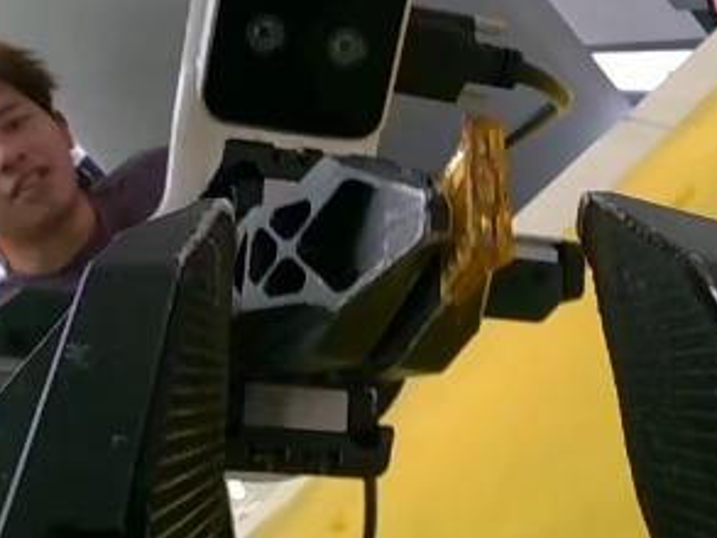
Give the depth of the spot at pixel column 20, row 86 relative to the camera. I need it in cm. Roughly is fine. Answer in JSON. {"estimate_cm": 94}
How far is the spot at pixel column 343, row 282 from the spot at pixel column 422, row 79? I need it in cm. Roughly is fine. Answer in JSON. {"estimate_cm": 10}
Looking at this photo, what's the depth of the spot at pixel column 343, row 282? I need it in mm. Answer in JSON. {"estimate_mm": 125}
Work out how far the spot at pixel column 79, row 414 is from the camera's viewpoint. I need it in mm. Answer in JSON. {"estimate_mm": 65}
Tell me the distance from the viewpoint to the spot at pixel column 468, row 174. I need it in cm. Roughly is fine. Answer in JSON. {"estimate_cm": 10}
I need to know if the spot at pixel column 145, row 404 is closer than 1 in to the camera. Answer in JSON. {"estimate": false}
